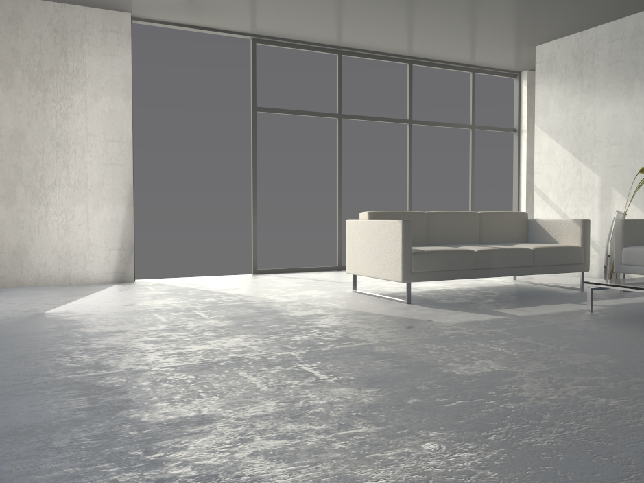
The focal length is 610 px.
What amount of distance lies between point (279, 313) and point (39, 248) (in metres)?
2.70

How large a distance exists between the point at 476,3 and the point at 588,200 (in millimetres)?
2297

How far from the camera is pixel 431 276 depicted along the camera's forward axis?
14.2 ft

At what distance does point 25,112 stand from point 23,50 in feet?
1.75

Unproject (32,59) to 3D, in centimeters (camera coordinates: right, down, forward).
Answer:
(-251, -158, 525)

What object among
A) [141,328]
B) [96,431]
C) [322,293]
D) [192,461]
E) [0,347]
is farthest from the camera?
[322,293]

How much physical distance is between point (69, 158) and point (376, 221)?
113 inches

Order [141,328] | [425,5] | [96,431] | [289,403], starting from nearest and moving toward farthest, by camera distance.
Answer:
[96,431]
[289,403]
[141,328]
[425,5]

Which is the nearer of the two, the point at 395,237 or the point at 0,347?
the point at 0,347

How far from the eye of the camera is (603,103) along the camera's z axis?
237 inches

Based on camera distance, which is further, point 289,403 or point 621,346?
point 621,346

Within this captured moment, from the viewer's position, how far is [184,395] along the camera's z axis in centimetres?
208

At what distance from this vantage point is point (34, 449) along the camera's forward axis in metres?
1.60

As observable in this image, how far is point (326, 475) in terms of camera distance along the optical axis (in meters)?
1.44

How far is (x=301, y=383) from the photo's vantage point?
2.24 m

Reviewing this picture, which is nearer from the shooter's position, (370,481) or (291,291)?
(370,481)

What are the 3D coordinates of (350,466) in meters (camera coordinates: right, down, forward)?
(0.07, 0.55, 1.50)

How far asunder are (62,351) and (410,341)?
5.37 feet

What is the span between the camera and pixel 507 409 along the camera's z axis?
6.37 ft

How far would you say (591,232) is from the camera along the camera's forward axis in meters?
6.18

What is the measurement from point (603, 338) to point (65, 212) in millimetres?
4453

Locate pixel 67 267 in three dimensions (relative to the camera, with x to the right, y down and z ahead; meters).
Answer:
(-2.29, 0.23, 5.44)

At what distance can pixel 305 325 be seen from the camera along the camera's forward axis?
11.2 feet
